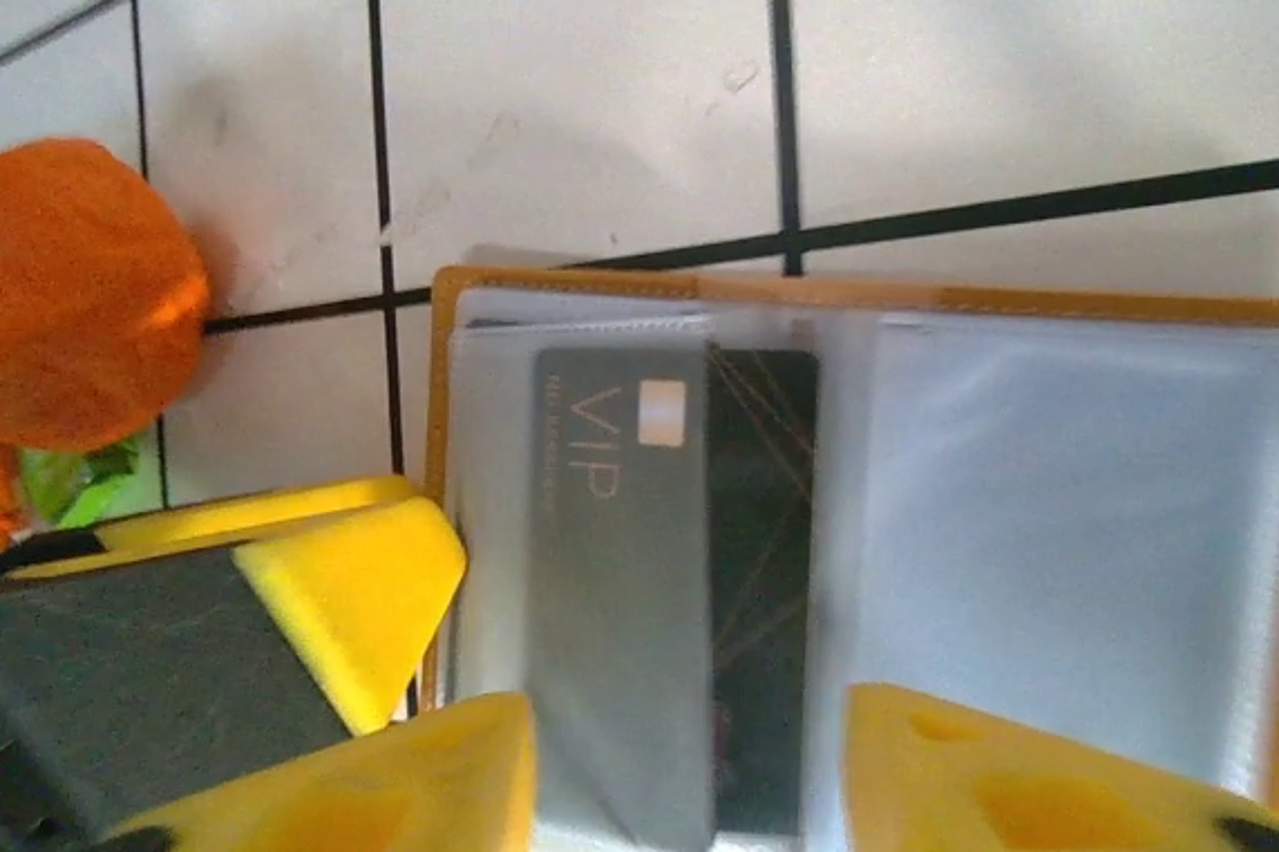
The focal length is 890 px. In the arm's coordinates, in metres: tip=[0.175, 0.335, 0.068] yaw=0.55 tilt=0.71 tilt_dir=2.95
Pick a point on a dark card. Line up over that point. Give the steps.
Dark card: pixel (667, 584)
Going straight down, the gripper lands at: (867, 629)
Error right in the image: about -0.035 m
Error up in the image: about 0.005 m
Image right, in the arm's axes = (cos(yaw), sin(yaw)) = (cos(0.55), sin(0.55)) = (0.853, 0.523)
Image up, in the arm's axes = (-sin(yaw), cos(yaw)) = (-0.523, 0.853)
Move = error right * image right + error up * image up = -0.035 * (0.853, 0.523) + 0.005 * (-0.523, 0.853) = (-0.032, -0.014) m
Target = tip + move = (0.175, 0.335) + (-0.032, -0.014) = (0.143, 0.321) m
Distance to move = sqrt((-0.032)^2 + (-0.014)^2) = 0.035 m
Lined up before moving (within 0.02 m)? 0.035 >= 0.02, so no
